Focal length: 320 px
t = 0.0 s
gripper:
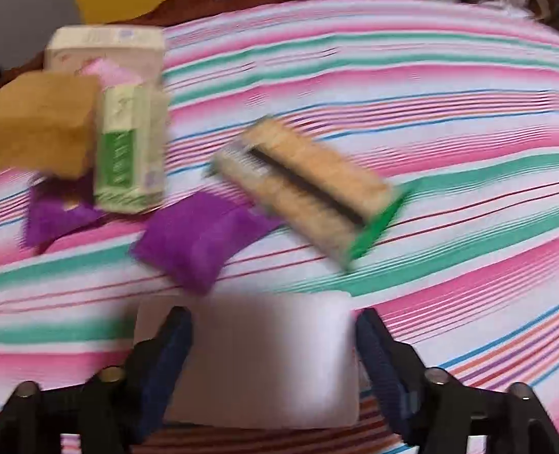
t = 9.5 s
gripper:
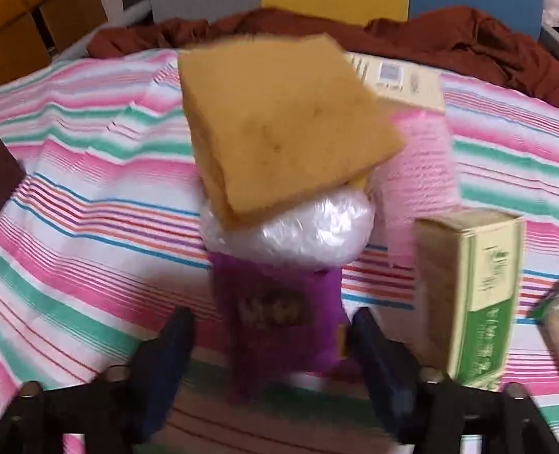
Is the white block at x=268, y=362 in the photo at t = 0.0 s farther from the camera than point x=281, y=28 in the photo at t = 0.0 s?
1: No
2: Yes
1
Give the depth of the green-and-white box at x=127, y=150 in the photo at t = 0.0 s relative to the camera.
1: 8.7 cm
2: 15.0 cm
2
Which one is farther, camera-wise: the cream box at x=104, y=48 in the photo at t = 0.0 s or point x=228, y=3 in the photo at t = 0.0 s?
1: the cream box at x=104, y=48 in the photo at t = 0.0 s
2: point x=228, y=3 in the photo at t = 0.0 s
2
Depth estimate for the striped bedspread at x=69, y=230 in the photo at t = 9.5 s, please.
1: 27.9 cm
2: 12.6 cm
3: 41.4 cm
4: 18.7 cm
4
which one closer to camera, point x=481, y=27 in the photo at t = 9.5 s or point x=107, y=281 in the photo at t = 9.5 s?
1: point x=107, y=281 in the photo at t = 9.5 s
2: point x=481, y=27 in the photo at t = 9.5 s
1
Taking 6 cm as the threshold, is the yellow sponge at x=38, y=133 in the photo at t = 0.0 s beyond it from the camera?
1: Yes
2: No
1
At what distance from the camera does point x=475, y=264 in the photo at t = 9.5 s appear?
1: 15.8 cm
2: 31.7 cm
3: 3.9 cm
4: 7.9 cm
4
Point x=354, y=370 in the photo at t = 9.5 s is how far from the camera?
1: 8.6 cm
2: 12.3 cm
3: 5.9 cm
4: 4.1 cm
2
